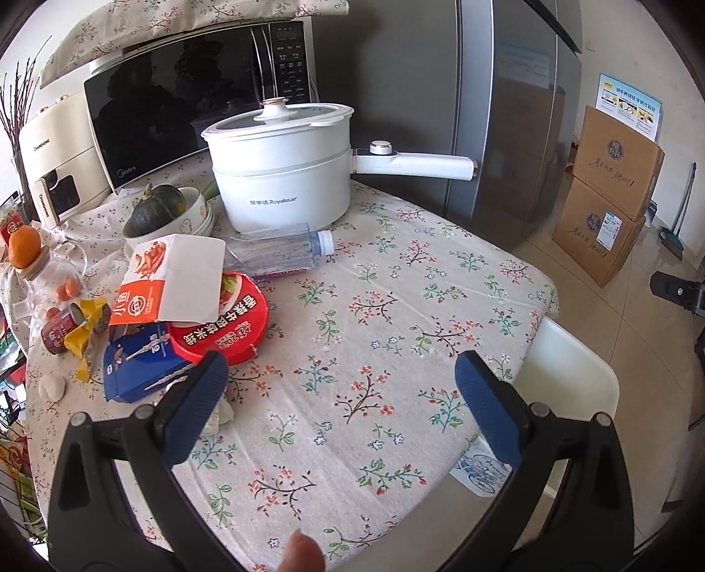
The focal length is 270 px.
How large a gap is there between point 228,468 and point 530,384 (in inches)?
18.90

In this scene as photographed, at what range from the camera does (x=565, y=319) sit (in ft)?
1.989

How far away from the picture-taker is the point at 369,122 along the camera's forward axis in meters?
0.625

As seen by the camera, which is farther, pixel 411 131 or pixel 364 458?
pixel 411 131

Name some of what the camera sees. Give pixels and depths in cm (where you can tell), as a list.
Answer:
- orange-and-white carton [172, 277]: 25.3 cm
- green squash [159, 207]: 32.9 cm
- floral tablecloth [353, 352]: 26.2 cm
- yellow wrapper [88, 330]
- blue carton [141, 365]: 22.0 cm
- microwave [176, 101]: 35.3 cm

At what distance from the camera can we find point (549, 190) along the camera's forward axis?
0.778m

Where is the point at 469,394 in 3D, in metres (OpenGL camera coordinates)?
(0.050, -0.046, -0.089)

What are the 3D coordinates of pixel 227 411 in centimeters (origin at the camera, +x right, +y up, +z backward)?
(-10.2, -12.1, -20.6)

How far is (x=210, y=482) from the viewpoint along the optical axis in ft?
0.533

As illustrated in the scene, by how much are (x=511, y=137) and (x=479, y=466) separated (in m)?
0.589

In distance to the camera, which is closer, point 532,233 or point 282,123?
point 282,123

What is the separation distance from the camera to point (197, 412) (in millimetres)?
75

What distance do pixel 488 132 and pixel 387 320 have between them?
376 millimetres

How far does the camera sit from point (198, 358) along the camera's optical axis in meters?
0.223

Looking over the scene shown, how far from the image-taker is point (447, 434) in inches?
7.46

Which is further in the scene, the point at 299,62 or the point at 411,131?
the point at 411,131

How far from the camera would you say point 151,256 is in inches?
10.58

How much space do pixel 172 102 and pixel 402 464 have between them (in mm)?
617
